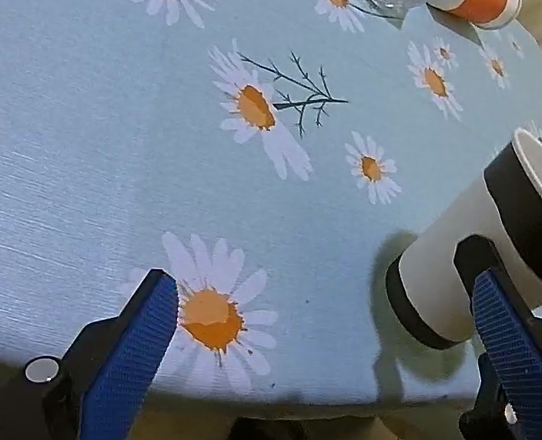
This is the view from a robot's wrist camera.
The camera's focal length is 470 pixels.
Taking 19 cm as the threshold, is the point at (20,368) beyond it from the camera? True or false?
False.
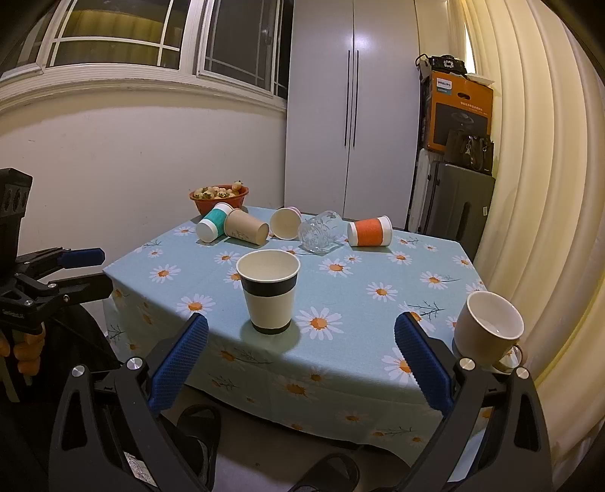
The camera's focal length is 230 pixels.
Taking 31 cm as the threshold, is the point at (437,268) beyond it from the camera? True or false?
True.
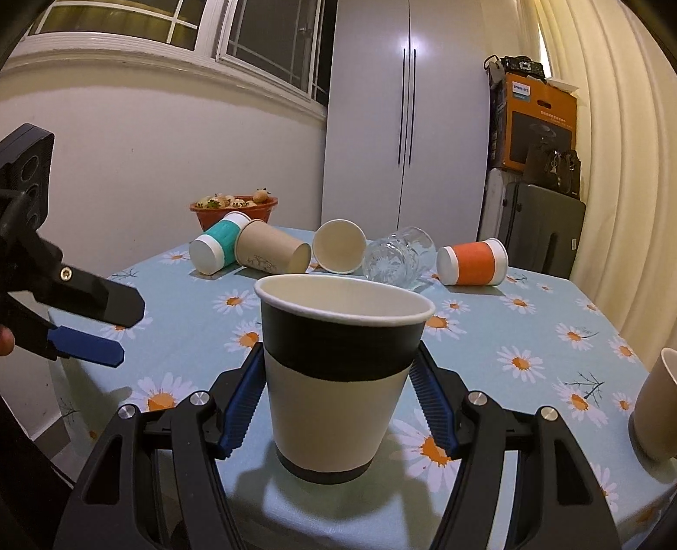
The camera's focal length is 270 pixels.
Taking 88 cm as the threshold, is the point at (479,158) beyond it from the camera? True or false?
True.
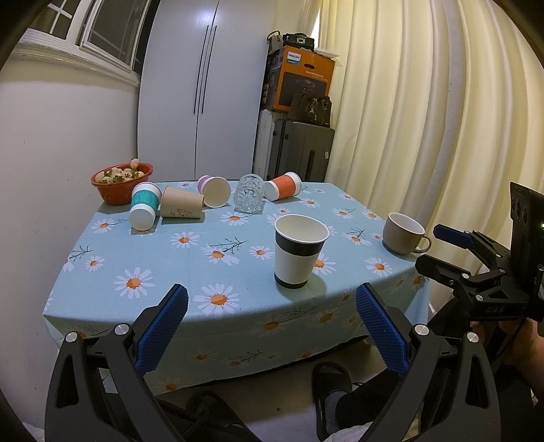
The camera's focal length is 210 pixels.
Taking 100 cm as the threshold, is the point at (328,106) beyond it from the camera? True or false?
True.
